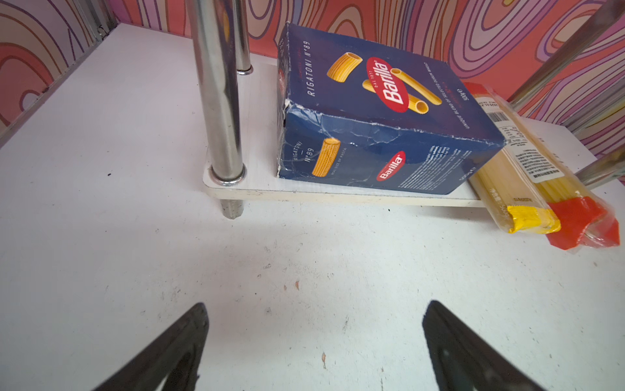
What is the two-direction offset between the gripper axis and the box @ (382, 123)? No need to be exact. The gripper should go 0.05 metres right and 0.06 metres up.
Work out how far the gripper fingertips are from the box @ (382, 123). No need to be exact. 0.14 metres from the fingertips.
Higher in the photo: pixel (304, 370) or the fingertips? The fingertips are higher in the photo.
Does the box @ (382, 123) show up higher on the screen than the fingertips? Yes.
